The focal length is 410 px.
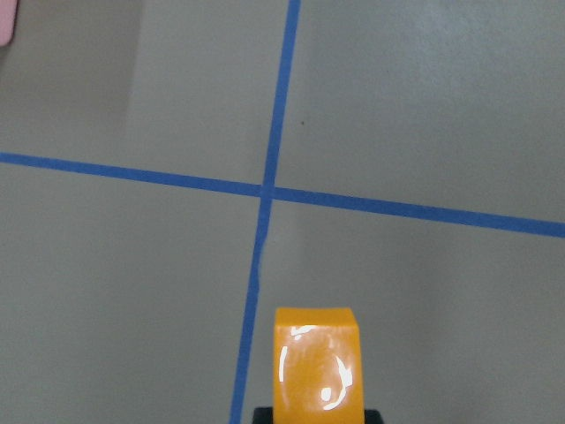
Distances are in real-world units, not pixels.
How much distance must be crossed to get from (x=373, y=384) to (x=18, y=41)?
1.444ft

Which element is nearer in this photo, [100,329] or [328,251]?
[328,251]

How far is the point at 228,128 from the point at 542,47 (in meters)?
0.236

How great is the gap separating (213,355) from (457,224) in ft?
0.703

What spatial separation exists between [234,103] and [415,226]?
6.79 inches

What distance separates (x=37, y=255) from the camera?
37.3 cm

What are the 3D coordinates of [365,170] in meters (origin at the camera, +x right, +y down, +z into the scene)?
(0.061, -0.030, 0.308)

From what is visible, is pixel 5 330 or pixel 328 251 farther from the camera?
pixel 5 330

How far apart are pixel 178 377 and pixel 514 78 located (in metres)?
0.343

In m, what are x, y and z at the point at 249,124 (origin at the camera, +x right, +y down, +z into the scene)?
(-0.028, -0.069, 0.330)

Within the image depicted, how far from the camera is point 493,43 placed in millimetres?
290

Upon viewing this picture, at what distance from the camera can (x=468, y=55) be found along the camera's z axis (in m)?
0.294

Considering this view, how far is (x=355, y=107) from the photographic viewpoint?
0.311m

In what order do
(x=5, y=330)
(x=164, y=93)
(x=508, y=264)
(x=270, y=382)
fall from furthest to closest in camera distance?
(x=5, y=330) > (x=164, y=93) > (x=270, y=382) > (x=508, y=264)

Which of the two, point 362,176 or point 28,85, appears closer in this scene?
point 362,176

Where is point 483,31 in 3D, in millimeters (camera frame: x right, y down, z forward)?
(143, -128, 292)

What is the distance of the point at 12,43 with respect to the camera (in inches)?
15.30

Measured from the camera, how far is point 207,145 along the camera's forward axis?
33.8cm

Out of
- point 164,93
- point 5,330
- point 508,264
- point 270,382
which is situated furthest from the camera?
point 5,330

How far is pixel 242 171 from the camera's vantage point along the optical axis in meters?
0.331

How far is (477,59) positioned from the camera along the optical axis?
29.2 cm

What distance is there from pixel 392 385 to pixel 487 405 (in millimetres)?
65

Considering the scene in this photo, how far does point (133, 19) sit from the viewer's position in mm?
359
